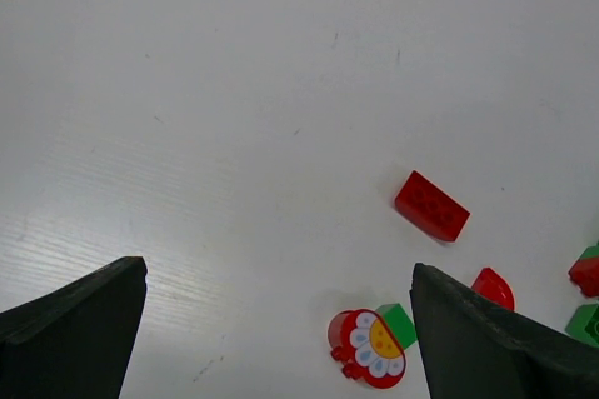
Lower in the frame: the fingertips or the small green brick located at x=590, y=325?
The small green brick located at x=590, y=325
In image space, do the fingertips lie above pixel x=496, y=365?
Yes
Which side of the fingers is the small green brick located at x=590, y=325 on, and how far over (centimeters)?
Right: 27.0 cm
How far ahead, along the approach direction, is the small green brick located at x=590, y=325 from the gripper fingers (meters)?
0.122 m
